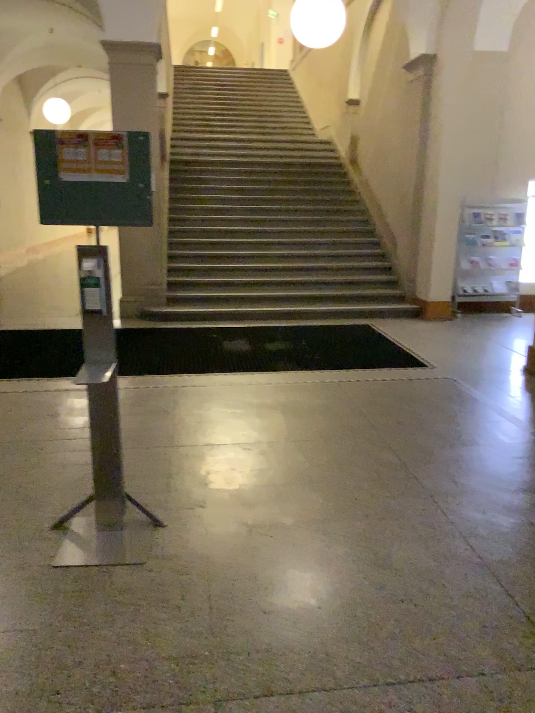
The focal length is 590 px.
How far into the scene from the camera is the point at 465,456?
3.62m

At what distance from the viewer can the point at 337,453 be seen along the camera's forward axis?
12.0ft

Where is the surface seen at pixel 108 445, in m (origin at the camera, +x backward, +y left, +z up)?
(-2.78, 0.74, -0.46)

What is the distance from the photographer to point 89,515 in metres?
2.89

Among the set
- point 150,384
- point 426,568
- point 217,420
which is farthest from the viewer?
point 150,384

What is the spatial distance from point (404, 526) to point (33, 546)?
5.65 ft

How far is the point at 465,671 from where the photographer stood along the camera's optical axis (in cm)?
198

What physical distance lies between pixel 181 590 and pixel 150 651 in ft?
1.10

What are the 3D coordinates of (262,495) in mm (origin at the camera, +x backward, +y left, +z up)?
(-3141, 23, -782)

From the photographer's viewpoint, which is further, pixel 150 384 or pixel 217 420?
pixel 150 384

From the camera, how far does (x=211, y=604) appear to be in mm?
2287

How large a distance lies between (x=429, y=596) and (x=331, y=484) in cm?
99

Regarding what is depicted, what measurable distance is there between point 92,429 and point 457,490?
1946 mm

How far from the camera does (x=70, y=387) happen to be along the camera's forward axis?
4.91m

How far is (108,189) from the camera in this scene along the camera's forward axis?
2.63 meters

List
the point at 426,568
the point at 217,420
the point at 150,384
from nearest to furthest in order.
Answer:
the point at 426,568 < the point at 217,420 < the point at 150,384

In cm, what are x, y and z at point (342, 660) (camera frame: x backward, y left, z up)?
(-202, -26, -107)

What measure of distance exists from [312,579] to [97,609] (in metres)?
0.86

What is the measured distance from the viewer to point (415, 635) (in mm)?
2146

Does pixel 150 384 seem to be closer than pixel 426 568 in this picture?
No

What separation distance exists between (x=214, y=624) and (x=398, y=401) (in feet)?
9.09

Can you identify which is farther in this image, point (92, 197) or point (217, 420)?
point (217, 420)

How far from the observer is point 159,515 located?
9.59 feet
